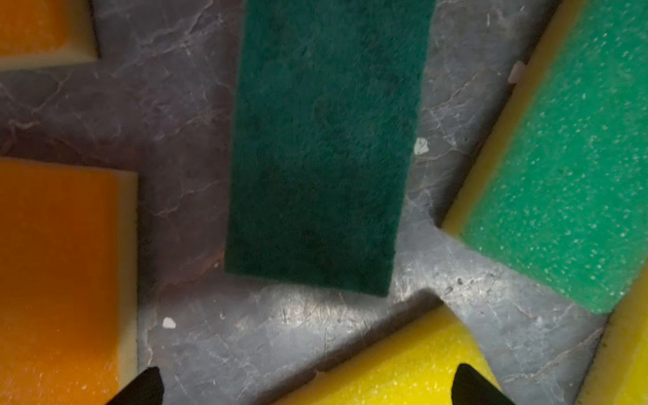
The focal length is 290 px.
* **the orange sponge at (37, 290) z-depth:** 4.5 inches
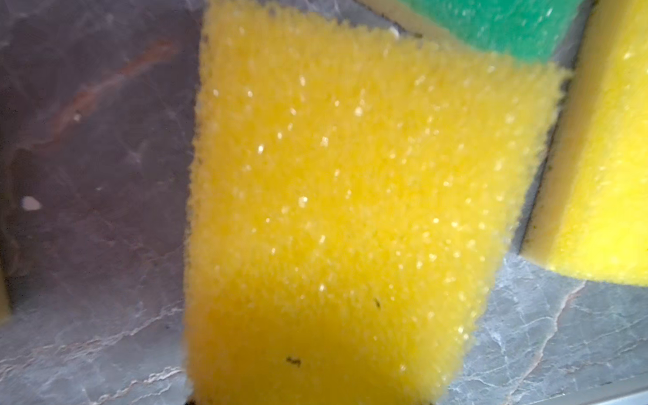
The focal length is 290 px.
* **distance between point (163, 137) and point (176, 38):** 1.3 inches
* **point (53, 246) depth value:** 4.4 inches
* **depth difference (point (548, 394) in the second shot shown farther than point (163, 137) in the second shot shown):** 1.6 inches
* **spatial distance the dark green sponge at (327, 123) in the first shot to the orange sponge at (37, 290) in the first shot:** 5.4 inches
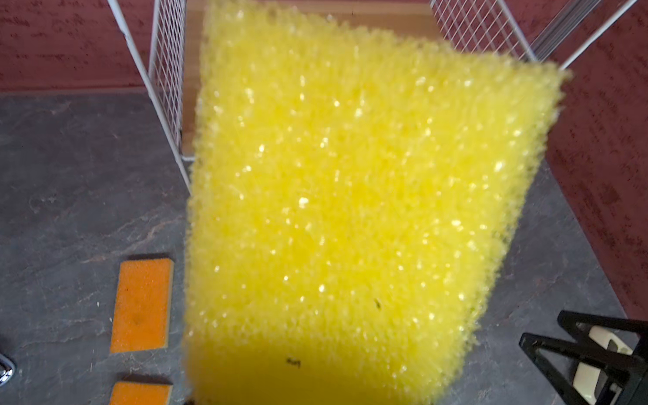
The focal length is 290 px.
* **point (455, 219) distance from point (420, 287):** 0.6 inches
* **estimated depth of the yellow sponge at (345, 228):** 2.4 inches
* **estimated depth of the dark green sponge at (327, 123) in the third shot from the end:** 4.4 inches
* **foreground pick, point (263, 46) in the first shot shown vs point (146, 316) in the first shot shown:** point (263, 46) in the first shot shown
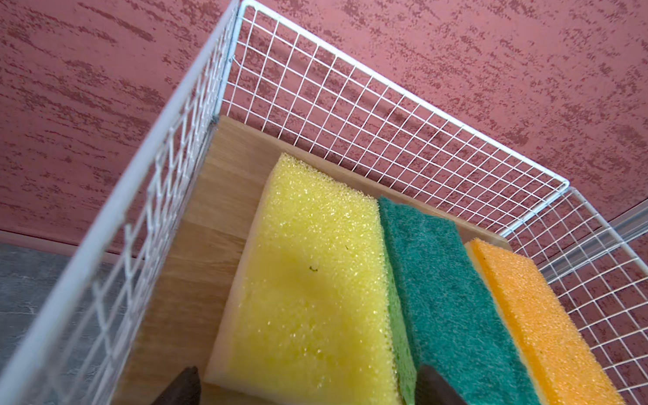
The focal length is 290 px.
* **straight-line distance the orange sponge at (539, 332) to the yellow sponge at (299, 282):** 6.5 inches
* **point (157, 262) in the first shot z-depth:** 5.3 inches
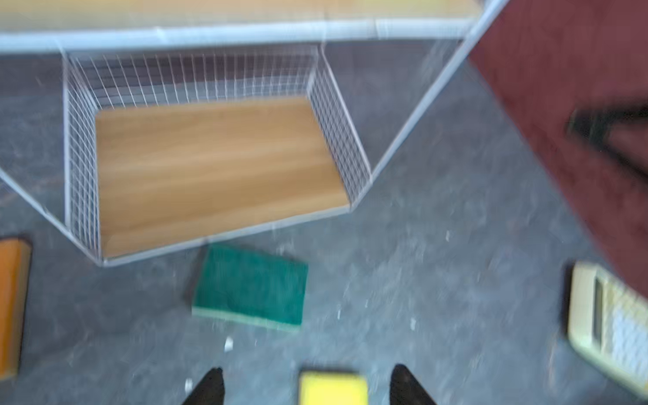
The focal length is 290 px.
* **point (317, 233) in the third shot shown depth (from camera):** 2.4 inches
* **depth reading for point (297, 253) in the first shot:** 4.6 inches
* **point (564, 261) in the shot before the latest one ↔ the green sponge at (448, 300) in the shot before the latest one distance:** 25.5 inches
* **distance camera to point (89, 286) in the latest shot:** 11.1 inches
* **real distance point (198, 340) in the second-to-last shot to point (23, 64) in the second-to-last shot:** 14.8 inches
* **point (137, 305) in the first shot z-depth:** 5.4 inches
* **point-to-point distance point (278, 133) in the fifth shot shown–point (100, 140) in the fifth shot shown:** 8.7 inches
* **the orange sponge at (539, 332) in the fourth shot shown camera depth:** 7.4 inches
